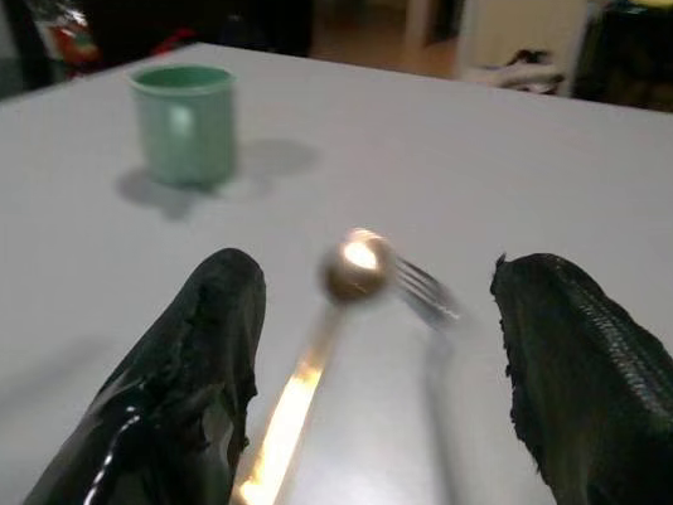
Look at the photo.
Not the pixel distance, the real one: how far is the surface at <432, 222> from the fork at <427, 294> in metres? Reply in plain English. 0.08 meters
Of the surface at <138, 238> and the fork at <427, 294>, which has the smaller depth? Reply in plain English. It's the fork at <427, 294>.
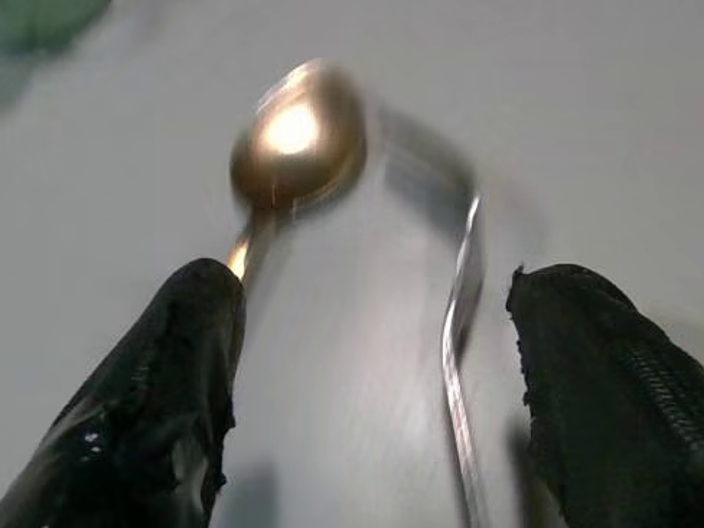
Not the pixel distance, the real one: how far is the fork at <459, 326> from the surface at <202, 68> in metres? Reply in plain English. 0.15 meters
Of the fork at <459, 326> and the surface at <434, 182>, which has the smaller depth? Reply in plain English. It's the fork at <459, 326>.
